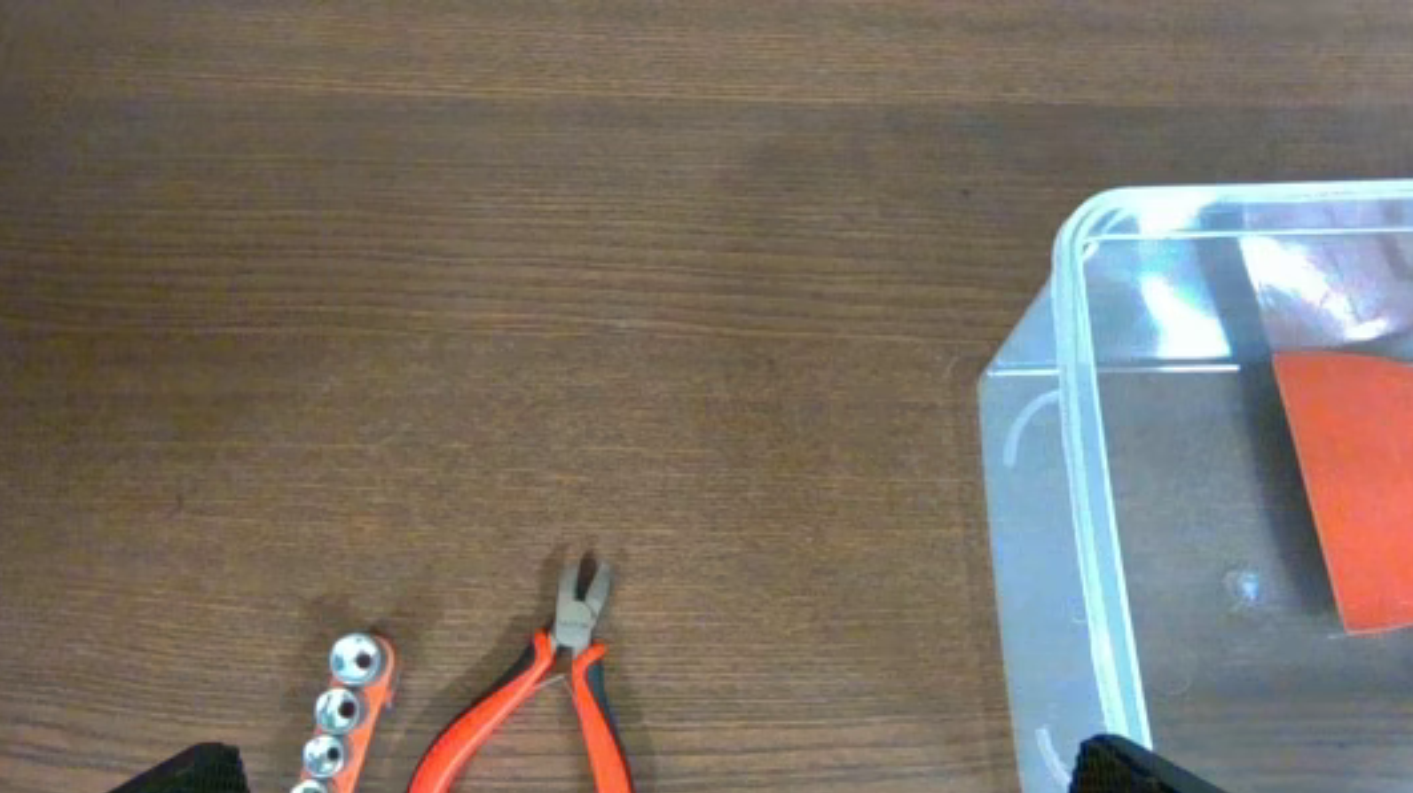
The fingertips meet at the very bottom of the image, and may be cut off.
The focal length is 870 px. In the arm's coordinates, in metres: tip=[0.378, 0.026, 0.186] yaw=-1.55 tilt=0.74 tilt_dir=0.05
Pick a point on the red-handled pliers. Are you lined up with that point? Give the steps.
Red-handled pliers: at (565, 637)
Going straight down, the gripper lands at: (674, 752)
Offset right in the picture ≈ -0.035 m
Offset up in the picture ≈ 0.036 m
Picture right, in the arm's axes = (cos(yaw), sin(yaw)) = (cos(-1.55), sin(-1.55)) = (0.021, -1.000)
Picture up, in the arm's axes = (-sin(yaw), cos(yaw)) = (1.000, 0.021)
Move = offset right × picture right + offset up × picture up = -0.035 × (0.021, -1.000) + 0.036 × (1.000, 0.021) = (0.035, 0.036) m
Target = tip + move = (0.378, 0.026) + (0.035, 0.036) = (0.413, 0.062) m
Length of the move = √(0.035² + 0.036²) = 0.050 m
Lined up (within 0.02 m)? 0.050 ≥ 0.02, so no
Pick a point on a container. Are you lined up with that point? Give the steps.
Container: at (1174, 639)
Going straight down, the gripper lands at: (674, 752)
Offset right in the picture ≈ 0.169 m
Offset up in the picture ≈ 0.037 m
Picture right, in the arm's axes = (cos(yaw), sin(yaw)) = (cos(-1.55), sin(-1.55)) = (0.021, -1.000)
Picture up, in the arm's axes = (-sin(yaw), cos(yaw)) = (1.000, 0.021)
Move = offset right × picture right + offset up × picture up = 0.169 × (0.021, -1.000) + 0.037 × (1.000, 0.021) = (0.041, -0.168) m
Target = tip + move = (0.378, 0.026) + (0.041, -0.168) = (0.419, -0.142) m
Length of the move = √(0.041² + (-0.168)²) = 0.173 m
Lined up (within 0.02 m)? 0.173 ≥ 0.02, so no
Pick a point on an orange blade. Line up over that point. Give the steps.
Orange blade: at (1411, 544)
Going straight down, the gripper lands at: (674, 752)
Offset right in the picture ≈ 0.244 m
Offset up in the picture ≈ 0.068 m
Picture right, in the arm's axes = (cos(yaw), sin(yaw)) = (cos(-1.55), sin(-1.55)) = (0.021, -1.000)
Picture up, in the arm's axes = (-sin(yaw), cos(yaw)) = (1.000, 0.021)
Move = offset right × picture right + offset up × picture up = 0.244 × (0.021, -1.000) + 0.068 × (1.000, 0.021) = (0.073, -0.243) m
Target = tip + move = (0.378, 0.026) + (0.073, -0.243) = (0.451, -0.217) m
Length of the move = √(0.073² + (-0.243)²) = 0.254 m
Already lined up (within 0.02 m)? 0.254 ≥ 0.02, so no
